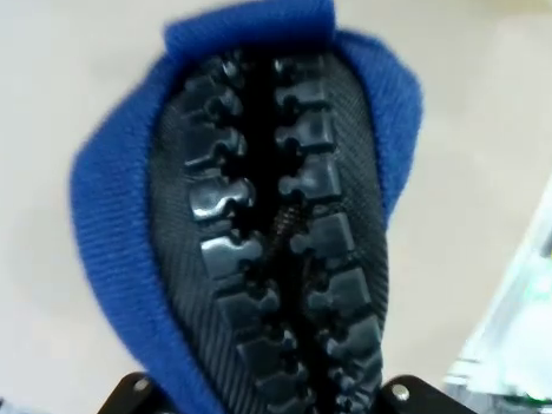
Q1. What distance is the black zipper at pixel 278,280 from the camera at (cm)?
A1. 7.2cm

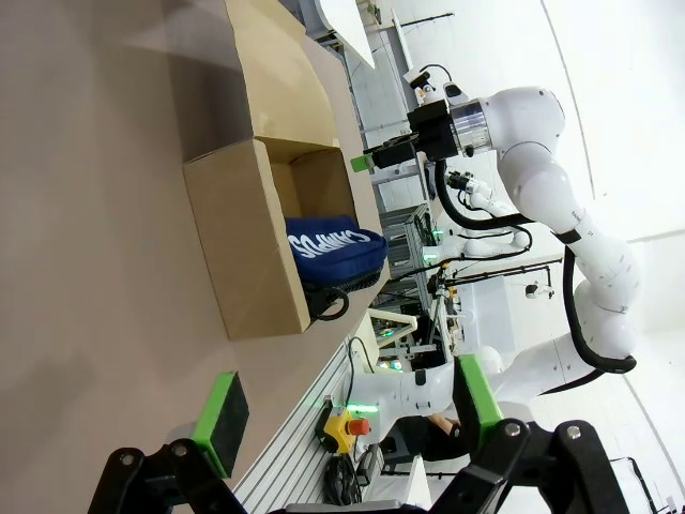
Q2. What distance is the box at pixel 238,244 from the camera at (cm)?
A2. 34.4cm

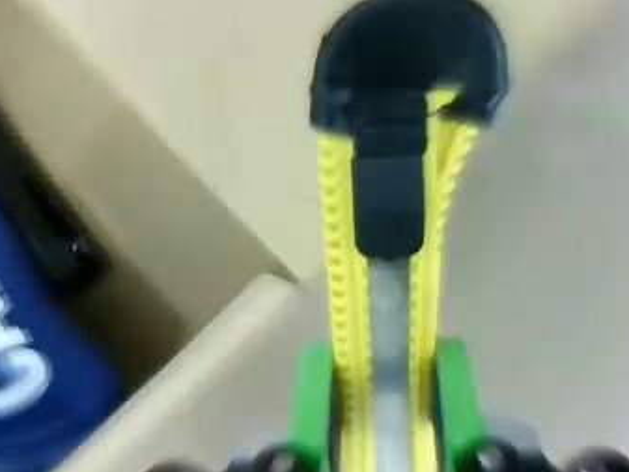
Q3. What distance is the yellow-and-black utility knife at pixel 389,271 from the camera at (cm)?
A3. 14.0cm

